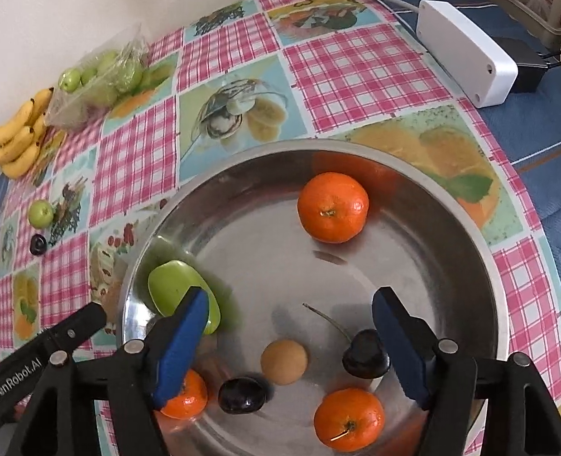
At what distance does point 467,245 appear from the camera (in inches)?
4.68

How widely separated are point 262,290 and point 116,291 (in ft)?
0.45

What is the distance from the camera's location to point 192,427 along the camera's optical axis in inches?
5.78

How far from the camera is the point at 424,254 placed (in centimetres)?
14.5

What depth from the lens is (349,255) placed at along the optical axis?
165 mm

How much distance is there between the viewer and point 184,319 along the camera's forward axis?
0.292 feet

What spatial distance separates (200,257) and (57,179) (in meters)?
0.30

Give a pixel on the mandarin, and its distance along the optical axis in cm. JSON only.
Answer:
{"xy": [333, 208], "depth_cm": 14.3}

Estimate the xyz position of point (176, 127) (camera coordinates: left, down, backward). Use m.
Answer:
(0.103, -0.098, -0.248)

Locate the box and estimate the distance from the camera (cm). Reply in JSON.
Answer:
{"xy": [467, 53], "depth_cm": 15.0}

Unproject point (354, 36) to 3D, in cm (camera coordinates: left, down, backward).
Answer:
(-7.4, -19.4, -22.5)

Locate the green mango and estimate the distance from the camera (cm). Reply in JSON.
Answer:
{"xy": [175, 284], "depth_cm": 15.7}

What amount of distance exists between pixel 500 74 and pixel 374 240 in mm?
158

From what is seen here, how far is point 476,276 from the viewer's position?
0.379 feet

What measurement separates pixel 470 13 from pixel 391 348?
386 mm

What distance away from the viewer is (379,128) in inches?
7.36

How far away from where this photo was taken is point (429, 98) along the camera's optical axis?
184mm

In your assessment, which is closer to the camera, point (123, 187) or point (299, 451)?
point (299, 451)

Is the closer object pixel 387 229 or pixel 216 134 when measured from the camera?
pixel 387 229

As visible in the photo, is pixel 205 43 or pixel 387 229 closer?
pixel 387 229

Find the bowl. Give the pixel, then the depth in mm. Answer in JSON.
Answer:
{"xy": [462, 220], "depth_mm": 120}
